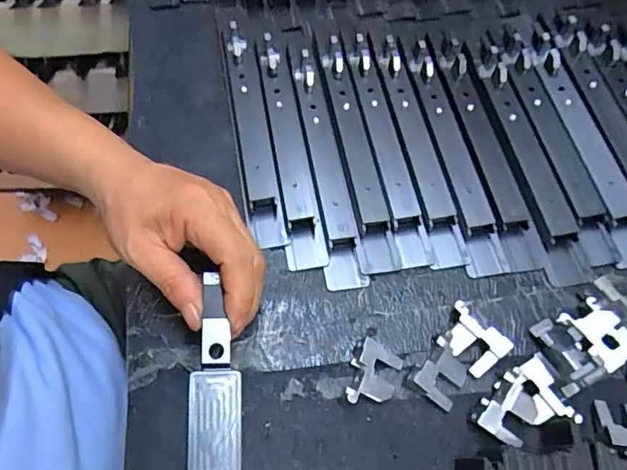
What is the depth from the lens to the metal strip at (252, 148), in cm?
34.4
